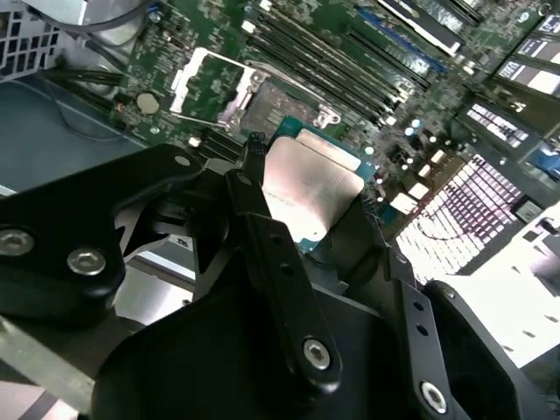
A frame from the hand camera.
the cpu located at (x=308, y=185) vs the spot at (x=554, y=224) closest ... the cpu located at (x=308, y=185)
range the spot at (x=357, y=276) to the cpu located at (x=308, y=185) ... 4.1 centimetres
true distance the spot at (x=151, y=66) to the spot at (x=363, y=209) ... 26.3 centimetres
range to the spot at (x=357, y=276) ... 12.7 centimetres
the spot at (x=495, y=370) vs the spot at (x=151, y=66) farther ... the spot at (x=151, y=66)
